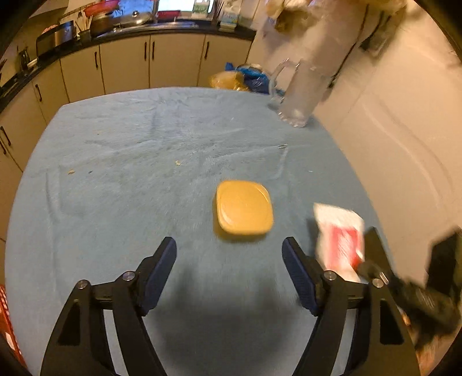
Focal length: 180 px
the yellow box span across: 6.7 centimetres
